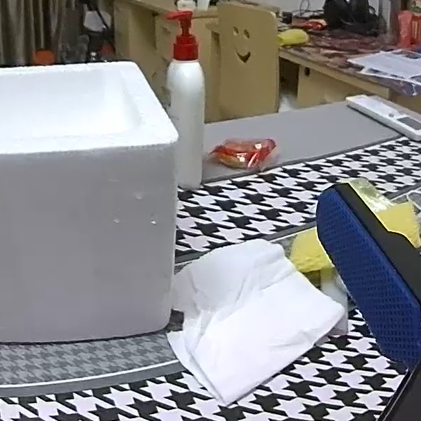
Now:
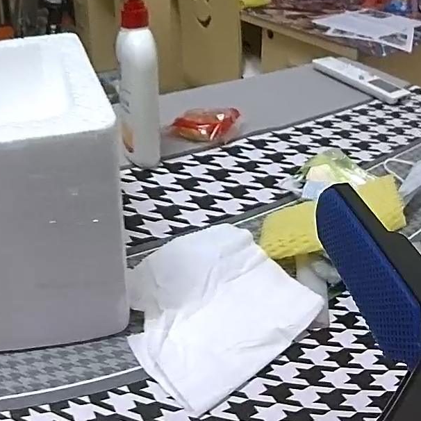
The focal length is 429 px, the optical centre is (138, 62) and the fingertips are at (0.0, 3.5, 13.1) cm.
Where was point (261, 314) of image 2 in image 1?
[287, 318]
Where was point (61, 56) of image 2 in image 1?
[122, 81]
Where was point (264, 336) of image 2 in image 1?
[289, 338]
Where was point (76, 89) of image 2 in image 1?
[141, 110]
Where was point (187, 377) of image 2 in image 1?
[219, 371]
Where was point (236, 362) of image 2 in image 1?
[263, 359]
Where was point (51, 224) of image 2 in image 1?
[114, 223]
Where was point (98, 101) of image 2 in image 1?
[163, 121]
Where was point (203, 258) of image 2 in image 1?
[238, 268]
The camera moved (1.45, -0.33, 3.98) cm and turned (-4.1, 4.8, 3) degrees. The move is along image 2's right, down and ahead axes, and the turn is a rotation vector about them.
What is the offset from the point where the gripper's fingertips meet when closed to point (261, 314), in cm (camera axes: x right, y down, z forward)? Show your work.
In image 1: (287, 318)
Lens distortion: too large to triangulate
Estimated depth ≈ 23.4 cm
Right of the camera ≈ 7.9 cm
Down from the camera ≈ 16.2 cm
From the fingertips = (right, down, depth) - fingertips = (7.9, 16.2, 23.4) - (0.0, 3.5, 13.1) = (7.9, 12.7, 10.3) cm
Between the fingers? no
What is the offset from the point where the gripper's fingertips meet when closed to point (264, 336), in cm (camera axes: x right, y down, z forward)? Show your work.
In image 1: (289, 338)
Lens distortion: too large to triangulate
Estimated depth ≈ 21.6 cm
Right of the camera ≈ 7.7 cm
Down from the camera ≈ 16.8 cm
From the fingertips = (right, down, depth) - fingertips = (7.7, 16.8, 21.6) - (0.0, 3.5, 13.1) = (7.7, 13.3, 8.5) cm
Between the fingers? no
